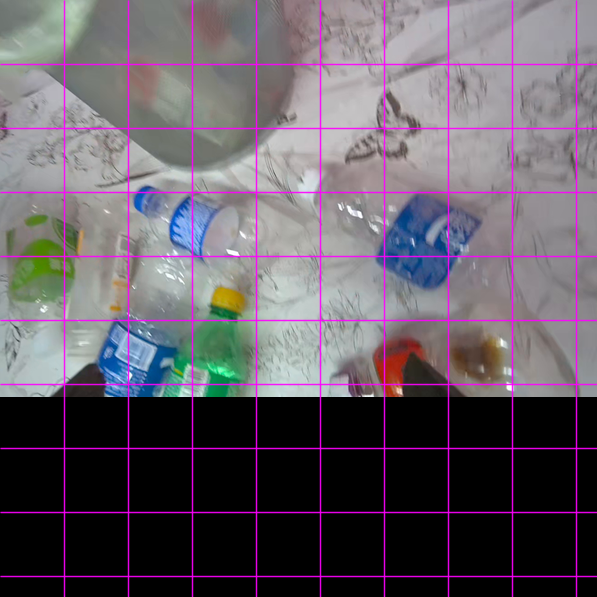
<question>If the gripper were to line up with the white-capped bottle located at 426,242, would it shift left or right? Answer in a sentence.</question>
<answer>With the gripper as reference, the white-capped bottle located at 426,242 sits to the right.</answer>
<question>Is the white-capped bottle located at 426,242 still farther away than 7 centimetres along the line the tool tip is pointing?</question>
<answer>yes</answer>
